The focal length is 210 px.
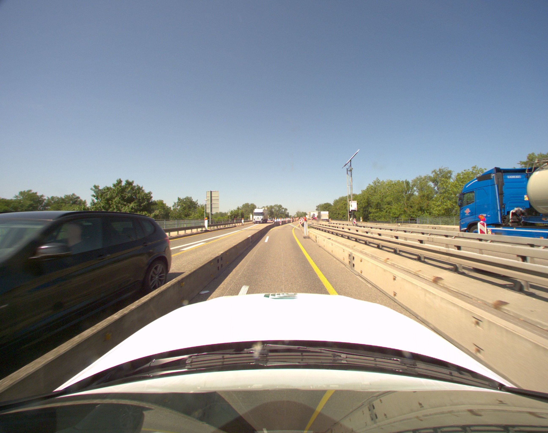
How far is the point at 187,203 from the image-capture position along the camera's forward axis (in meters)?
46.7

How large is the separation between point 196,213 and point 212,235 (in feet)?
84.9

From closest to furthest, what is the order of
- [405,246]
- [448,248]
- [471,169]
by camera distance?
[405,246]
[448,248]
[471,169]

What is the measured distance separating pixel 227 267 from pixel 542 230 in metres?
12.6

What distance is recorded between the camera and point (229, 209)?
59.2 meters

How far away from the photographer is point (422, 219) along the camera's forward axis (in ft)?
117

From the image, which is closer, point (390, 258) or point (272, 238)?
point (390, 258)

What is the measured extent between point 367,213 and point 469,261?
58434mm

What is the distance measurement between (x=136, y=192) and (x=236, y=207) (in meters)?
42.2

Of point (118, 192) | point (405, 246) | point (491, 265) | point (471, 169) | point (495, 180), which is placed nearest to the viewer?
point (491, 265)

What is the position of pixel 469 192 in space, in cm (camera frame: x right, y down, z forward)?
(1108, -127, 1183)

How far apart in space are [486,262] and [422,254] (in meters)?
2.35

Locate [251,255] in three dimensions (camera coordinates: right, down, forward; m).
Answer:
(-1.07, 1.58, 8.21)

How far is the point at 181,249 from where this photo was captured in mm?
5129

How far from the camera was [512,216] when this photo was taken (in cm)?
964

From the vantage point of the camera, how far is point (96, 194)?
2385 cm

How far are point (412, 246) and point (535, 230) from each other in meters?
6.99

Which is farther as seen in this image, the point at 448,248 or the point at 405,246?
the point at 448,248

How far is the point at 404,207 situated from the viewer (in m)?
42.6

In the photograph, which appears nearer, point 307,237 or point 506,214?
point 506,214

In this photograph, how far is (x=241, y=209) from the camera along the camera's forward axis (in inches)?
2724

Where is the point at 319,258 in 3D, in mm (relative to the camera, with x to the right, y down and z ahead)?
(1523, 1561, 7571)

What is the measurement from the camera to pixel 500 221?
10159mm
